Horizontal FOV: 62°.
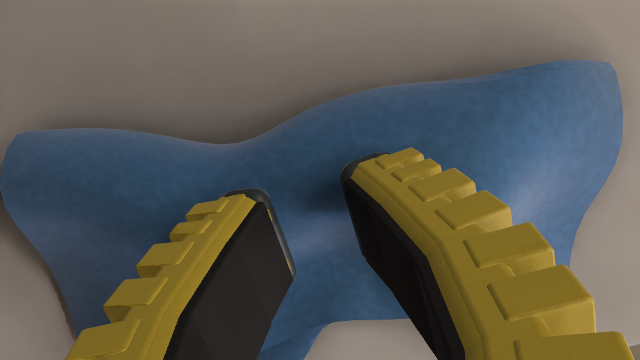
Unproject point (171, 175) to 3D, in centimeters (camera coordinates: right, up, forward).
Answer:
(-4.2, 0.1, 15.1)

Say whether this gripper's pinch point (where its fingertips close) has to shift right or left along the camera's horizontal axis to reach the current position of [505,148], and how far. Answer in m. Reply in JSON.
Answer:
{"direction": "right", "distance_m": 0.049}

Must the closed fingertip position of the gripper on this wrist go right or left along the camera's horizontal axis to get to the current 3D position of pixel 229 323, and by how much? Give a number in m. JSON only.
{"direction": "left", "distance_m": 0.018}

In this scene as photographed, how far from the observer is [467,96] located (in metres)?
0.14

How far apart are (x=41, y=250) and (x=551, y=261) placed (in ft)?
0.50

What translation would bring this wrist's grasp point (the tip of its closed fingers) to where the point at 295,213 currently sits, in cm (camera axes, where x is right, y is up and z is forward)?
(-0.6, 0.3, 1.1)

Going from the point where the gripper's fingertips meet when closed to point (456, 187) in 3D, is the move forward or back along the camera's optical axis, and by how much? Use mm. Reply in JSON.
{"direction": "back", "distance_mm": 32}

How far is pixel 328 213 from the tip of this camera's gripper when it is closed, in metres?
0.01

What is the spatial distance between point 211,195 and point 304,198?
0.03 meters

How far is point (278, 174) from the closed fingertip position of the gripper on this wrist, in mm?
18

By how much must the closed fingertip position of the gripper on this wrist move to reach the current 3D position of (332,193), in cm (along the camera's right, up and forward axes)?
(0.4, 0.9, 0.7)

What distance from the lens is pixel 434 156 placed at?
0.14 m

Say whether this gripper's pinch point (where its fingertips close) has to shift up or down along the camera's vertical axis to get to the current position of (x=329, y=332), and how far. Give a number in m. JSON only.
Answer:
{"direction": "down", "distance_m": 0.040}

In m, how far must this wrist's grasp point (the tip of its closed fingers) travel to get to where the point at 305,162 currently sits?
0.02

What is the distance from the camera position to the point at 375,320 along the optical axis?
0.18m

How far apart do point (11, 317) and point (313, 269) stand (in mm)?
110

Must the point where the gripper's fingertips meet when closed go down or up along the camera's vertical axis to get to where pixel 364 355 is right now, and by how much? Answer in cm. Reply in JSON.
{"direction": "down", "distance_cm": 4.8}

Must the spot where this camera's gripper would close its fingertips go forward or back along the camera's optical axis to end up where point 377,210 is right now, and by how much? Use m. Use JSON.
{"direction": "back", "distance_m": 0.026}

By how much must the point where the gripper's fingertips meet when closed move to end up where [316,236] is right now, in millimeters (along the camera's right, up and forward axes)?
(0, -5, 21)

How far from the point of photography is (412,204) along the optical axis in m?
0.11
